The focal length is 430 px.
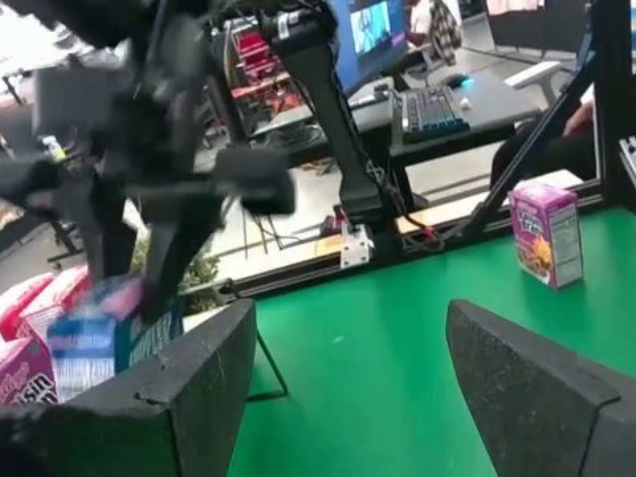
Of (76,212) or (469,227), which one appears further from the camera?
(469,227)

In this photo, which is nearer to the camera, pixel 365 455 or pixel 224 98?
pixel 365 455

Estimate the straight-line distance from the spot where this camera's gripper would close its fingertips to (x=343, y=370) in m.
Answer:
0.46

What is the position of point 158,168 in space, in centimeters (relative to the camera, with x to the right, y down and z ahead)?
(-9.6, -4.2, 25.6)

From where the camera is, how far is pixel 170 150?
0.26 m

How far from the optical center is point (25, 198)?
259 millimetres

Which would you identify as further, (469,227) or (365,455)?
(469,227)

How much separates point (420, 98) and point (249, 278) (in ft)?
2.68

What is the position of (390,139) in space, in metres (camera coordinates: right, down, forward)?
(0.181, -0.248, 1.083)

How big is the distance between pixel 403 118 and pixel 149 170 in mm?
992

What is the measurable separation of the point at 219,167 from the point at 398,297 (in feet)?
1.49

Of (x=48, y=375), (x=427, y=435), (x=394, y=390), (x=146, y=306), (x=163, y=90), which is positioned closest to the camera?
(x=146, y=306)

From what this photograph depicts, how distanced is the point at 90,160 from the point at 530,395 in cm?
26.0

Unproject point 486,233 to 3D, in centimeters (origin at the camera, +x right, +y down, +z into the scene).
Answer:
(26.9, -0.7, 68.6)

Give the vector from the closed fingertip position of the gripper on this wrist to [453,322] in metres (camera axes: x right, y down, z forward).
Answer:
(0.023, 0.000, -0.007)

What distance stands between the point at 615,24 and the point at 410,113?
63.3cm

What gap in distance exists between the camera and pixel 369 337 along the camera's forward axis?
583 mm

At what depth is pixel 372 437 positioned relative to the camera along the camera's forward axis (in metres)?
0.44

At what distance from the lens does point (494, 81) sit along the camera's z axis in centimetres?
131.7

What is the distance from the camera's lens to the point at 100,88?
0.20 m

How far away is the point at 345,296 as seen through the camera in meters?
0.69

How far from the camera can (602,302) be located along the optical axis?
49.9 centimetres

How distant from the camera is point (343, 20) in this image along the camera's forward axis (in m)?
0.98

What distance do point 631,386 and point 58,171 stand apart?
0.29 metres

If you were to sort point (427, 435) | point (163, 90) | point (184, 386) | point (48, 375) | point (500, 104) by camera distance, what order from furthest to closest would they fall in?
point (500, 104), point (427, 435), point (48, 375), point (163, 90), point (184, 386)

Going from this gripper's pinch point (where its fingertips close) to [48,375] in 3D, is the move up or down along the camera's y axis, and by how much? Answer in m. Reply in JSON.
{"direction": "down", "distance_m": 0.076}

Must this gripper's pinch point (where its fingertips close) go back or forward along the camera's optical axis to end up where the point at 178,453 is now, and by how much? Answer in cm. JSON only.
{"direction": "back", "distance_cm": 4.9}
